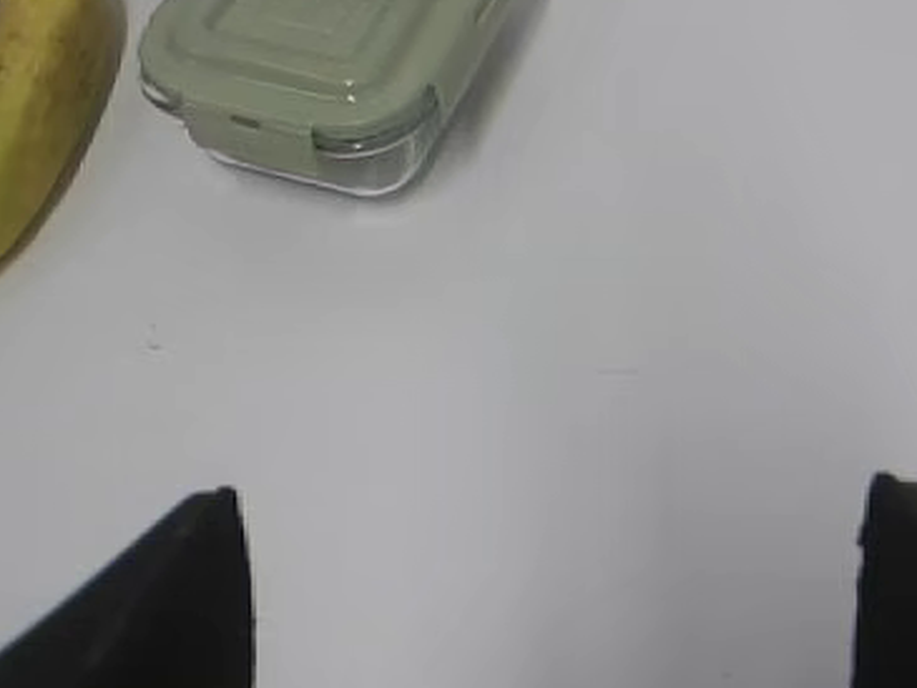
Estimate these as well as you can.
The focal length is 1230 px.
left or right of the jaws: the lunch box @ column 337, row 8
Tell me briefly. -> The lunch box? left.
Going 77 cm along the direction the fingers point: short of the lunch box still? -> No.
